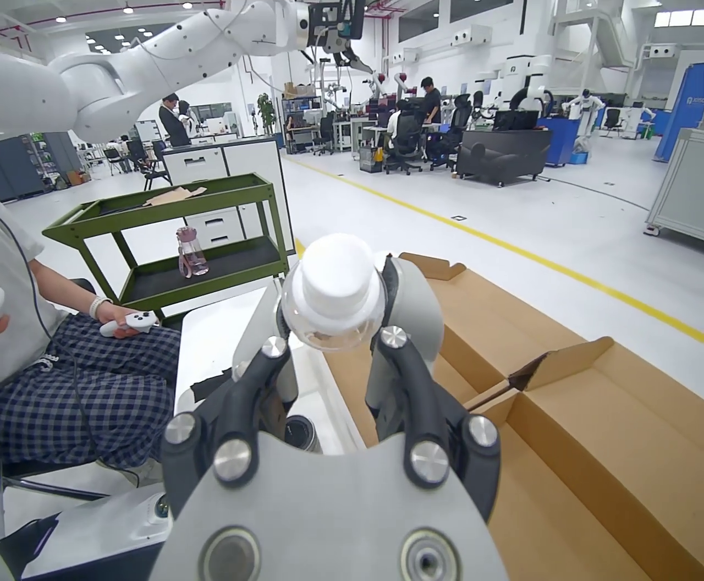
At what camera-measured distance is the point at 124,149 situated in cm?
536.7

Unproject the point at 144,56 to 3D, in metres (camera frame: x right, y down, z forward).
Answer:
(-0.330, -0.379, 0.412)

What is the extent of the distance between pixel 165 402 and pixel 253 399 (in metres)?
0.66

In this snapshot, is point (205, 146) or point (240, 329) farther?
point (205, 146)

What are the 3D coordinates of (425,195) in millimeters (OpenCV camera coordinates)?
(1099, -1119, 3409)

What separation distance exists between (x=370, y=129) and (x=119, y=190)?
445.7 cm

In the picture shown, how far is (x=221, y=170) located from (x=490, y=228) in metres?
2.27

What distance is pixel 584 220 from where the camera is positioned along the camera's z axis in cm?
241.1

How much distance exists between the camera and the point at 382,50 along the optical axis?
257.08 inches

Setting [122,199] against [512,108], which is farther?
[512,108]

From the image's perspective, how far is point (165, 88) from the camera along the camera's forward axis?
449 millimetres

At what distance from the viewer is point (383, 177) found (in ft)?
14.47

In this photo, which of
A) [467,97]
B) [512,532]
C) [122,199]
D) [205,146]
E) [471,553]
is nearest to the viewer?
[471,553]

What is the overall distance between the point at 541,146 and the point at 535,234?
2.18 meters

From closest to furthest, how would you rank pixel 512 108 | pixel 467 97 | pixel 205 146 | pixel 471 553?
pixel 471 553, pixel 205 146, pixel 512 108, pixel 467 97

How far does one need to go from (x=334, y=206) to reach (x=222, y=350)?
2.91m

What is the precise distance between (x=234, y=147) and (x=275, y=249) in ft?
2.81

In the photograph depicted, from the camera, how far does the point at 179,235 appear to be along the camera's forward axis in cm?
108.9

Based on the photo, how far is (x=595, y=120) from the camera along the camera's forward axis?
5.12 meters

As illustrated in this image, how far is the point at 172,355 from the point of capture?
68.3cm

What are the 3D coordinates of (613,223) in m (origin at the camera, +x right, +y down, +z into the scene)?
(2.643, -0.562, 2.333)

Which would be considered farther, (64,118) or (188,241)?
(188,241)

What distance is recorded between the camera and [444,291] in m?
0.58
